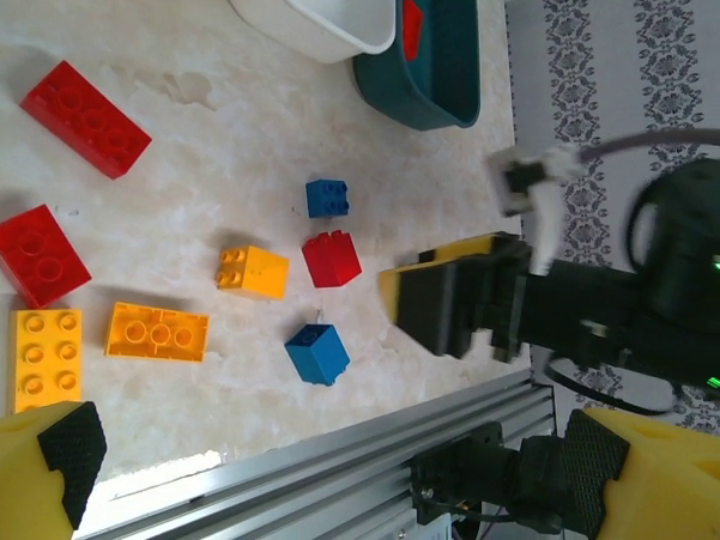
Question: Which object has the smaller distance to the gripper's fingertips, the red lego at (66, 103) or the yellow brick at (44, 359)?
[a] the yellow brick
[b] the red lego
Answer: a

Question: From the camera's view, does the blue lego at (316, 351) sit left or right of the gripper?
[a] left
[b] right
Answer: a

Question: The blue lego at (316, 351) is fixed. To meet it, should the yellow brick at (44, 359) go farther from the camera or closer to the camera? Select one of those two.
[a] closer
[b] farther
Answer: b

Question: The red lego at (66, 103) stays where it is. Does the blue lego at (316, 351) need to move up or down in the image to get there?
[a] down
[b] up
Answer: b

